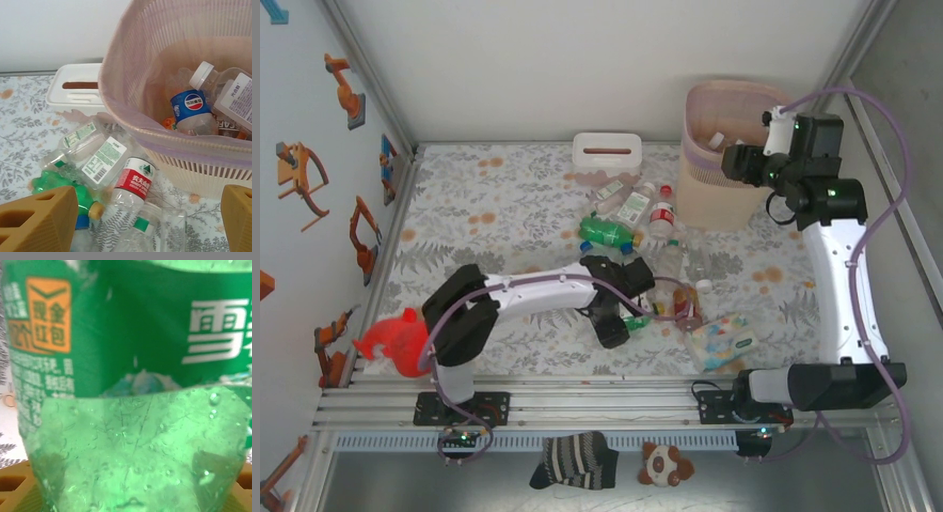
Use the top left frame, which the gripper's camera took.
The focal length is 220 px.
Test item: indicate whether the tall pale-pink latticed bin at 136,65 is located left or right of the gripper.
left

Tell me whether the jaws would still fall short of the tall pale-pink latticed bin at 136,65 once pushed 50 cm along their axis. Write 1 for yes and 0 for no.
0

